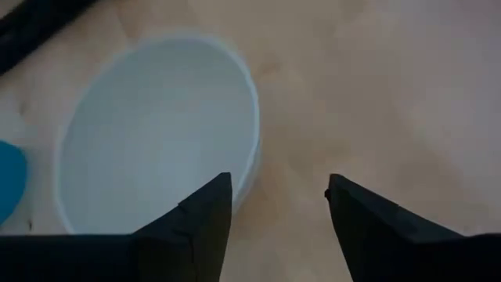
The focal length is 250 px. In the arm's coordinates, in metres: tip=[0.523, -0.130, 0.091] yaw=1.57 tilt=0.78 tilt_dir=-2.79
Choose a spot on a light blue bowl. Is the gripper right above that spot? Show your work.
Light blue bowl: at (12, 160)
Spot straight below the gripper: (304, 207)
Gap right in the picture ≈ -0.320 m
Gap up in the picture ≈ 0.058 m
Picture right, in the arm's axes = (cos(yaw), sin(yaw)) = (cos(1.57), sin(1.57)) = (0.001, 1.000)
Picture up, in the arm's axes = (-sin(yaw), cos(yaw)) = (-1.000, 0.001)
Move = gap right × picture right + gap up × picture up = -0.320 × (0.001, 1.000) + 0.058 × (-1.000, 0.001) = (-0.058, -0.320) m
New position = tip + move = (0.523, -0.130) + (-0.058, -0.320) = (0.465, -0.450) m
Distance to move = √((-0.058)² + (-0.320)²) = 0.325 m
Lined up (within 0.02 m)? 0.325 ≥ 0.02, so no
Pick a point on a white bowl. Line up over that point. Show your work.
White bowl: at (189, 145)
Spot straight below the gripper: (304, 207)
Gap right in the picture ≈ -0.092 m
Gap up in the picture ≈ 0.053 m
Picture right, in the arm's axes = (cos(yaw), sin(yaw)) = (cos(1.57), sin(1.57)) = (0.001, 1.000)
Picture up, in the arm's axes = (-sin(yaw), cos(yaw)) = (-1.000, 0.001)
Move = gap right × picture right + gap up × picture up = -0.092 × (0.001, 1.000) + 0.053 × (-1.000, 0.001) = (-0.053, -0.092) m
New position = tip + move = (0.523, -0.130) + (-0.053, -0.092) = (0.470, -0.222) m
Distance to move = √((-0.053)² + (-0.092)²) = 0.106 m
Already lined up (within 0.02 m)? 0.106 ≥ 0.02, so no
